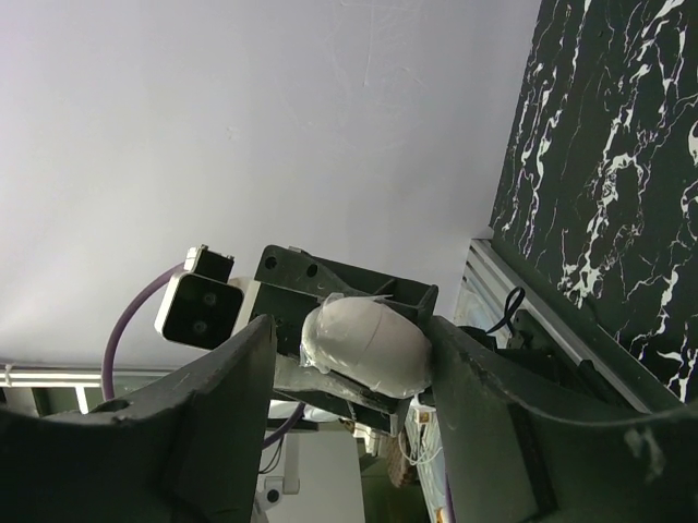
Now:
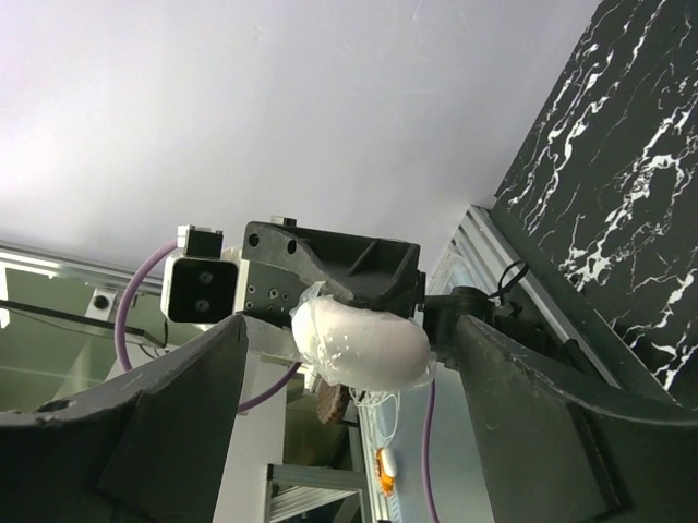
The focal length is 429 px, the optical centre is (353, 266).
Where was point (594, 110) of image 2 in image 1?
[553, 125]
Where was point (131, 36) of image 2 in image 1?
[123, 163]
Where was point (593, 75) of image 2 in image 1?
[545, 92]
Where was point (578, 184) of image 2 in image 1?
[556, 199]
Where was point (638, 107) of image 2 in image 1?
[589, 113]
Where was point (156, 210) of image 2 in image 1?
hidden
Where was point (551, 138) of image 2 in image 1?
[524, 160]
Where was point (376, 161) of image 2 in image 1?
[366, 219]
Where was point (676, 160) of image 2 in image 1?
[633, 158]
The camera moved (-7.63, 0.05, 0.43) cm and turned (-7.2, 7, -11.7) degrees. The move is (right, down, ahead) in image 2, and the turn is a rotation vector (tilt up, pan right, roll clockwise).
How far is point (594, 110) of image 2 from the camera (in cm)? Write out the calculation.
Same point in image 1: (553, 125)
Lens distortion: small
Corrected for the turn = (553, 125) rotated by (7.2, -7, 11.7) degrees = (529, 111)
Shift in x = 529 − 594 = -65 px
Pixels from centre = 529 − 353 = 176 px
Depth = (focal length × move right − pixels from centre × move ahead) ÷ shift = (429 × (-7.63) − 176 × 0.43) ÷ (-65) = (-3273.27 − 75.68) ÷ (-65) = -3348.95 ÷ (-65) = 51.5 cm
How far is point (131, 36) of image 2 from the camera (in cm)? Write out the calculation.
Same point in image 1: (123, 163)
Lens distortion: small
Corrected for the turn = (123, 163) rotated by (7.2, -7, 11.7) degrees = (73, 37)
Shift in x = 73 − 131 = -58 px
Pixels from centre = 73 − 353 = -280 px
Depth = (focal length × move right − pixels from centre × move ahead) ÷ shift = (429 × (-7.63) − (-280) × 0.43) ÷ (-58) = (-3273.27 − (-120.4)) ÷ (-58) = -3152.87 ÷ (-58) = 54.4 cm
